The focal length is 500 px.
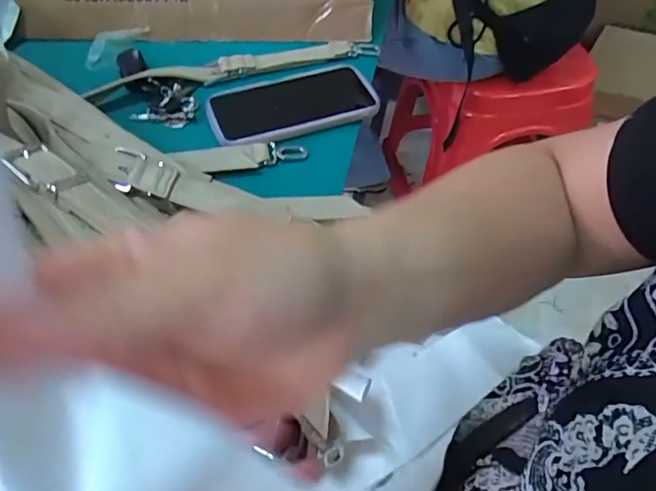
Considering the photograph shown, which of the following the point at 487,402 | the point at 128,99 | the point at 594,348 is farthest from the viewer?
the point at 128,99

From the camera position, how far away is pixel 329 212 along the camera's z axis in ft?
1.435

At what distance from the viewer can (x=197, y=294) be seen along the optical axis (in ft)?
0.400

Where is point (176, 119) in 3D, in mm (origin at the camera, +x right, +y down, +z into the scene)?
(-158, -131, 513)

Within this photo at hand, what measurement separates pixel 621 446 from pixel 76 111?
0.458 m

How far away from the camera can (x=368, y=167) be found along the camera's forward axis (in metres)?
1.179

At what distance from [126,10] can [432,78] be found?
58.6 centimetres

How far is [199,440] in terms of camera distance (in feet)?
0.381

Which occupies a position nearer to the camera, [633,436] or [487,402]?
[633,436]

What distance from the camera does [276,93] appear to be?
52.9 centimetres

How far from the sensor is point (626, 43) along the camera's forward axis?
121.7 centimetres

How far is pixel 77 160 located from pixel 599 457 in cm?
40.2

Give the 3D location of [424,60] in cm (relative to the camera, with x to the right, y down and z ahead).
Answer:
(18.0, -34.5, 92.3)

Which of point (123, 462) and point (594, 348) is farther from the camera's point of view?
point (594, 348)

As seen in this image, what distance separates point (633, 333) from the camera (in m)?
0.235

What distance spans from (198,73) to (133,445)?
0.506 meters

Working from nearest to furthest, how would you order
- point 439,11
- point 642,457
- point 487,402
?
point 642,457 → point 487,402 → point 439,11

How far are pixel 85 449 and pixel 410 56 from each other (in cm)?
92.9

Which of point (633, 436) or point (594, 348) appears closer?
point (633, 436)

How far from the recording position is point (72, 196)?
32.7 cm

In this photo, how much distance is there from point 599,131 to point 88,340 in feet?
0.917

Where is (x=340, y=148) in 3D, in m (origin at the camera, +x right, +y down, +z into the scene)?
(0.012, -0.098, 0.500)

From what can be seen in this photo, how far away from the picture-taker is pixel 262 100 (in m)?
0.523
